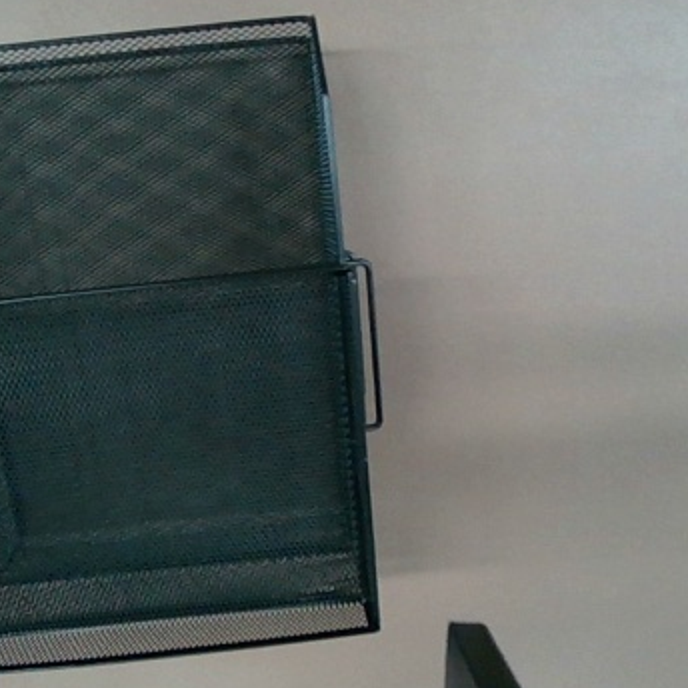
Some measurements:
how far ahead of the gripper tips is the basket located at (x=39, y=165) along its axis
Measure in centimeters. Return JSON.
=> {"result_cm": 36.5}
